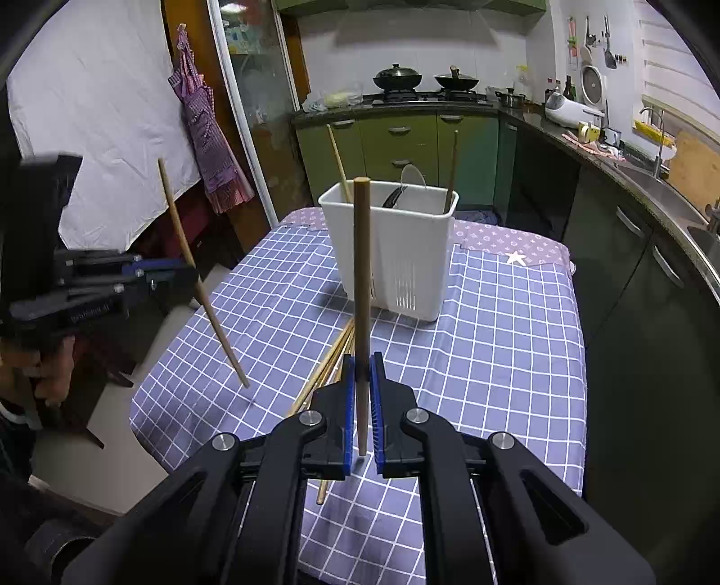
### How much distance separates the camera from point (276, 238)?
~556 mm

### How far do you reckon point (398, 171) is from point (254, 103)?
~993 mm

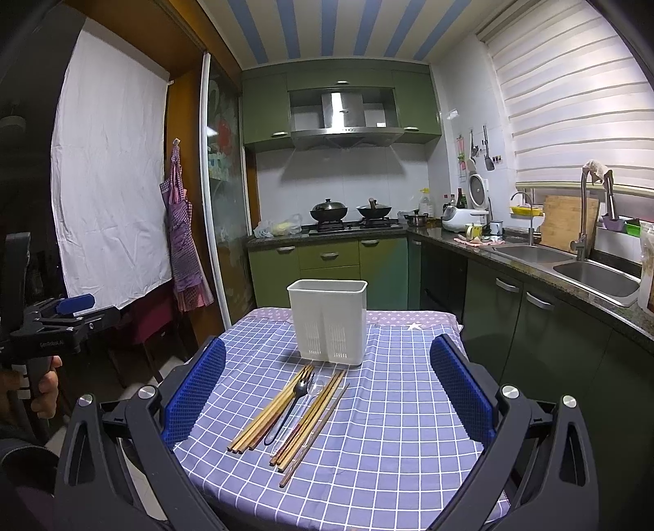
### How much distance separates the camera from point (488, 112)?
~1257 mm

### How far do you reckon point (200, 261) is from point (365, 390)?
~1339 mm

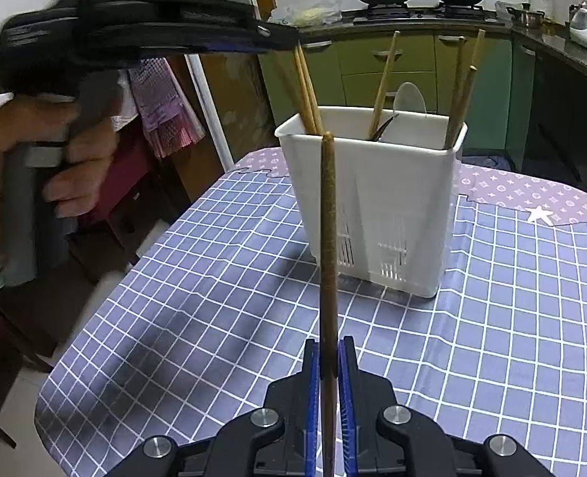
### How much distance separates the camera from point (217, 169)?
~1466 mm

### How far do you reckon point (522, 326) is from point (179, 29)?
~333 mm

